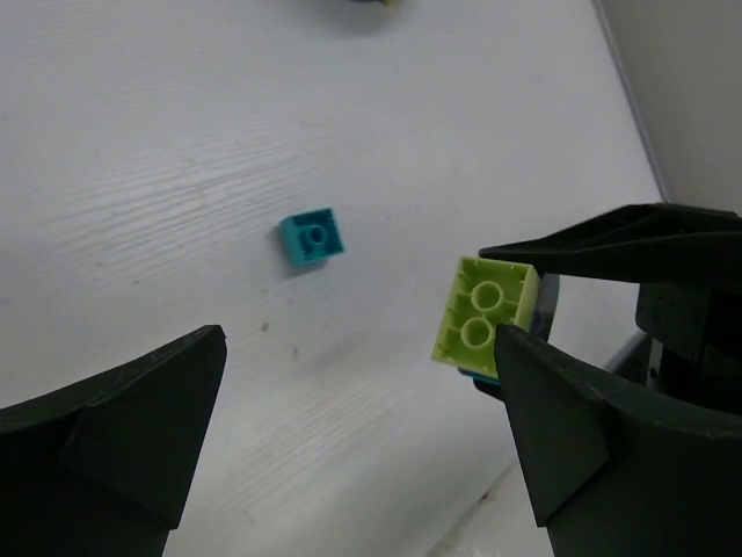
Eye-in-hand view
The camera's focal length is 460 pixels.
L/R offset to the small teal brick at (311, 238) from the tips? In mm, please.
36 mm to the left
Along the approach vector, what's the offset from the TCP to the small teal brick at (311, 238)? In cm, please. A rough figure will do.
13 cm
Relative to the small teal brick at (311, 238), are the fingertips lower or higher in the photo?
lower
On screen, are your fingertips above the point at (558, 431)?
yes
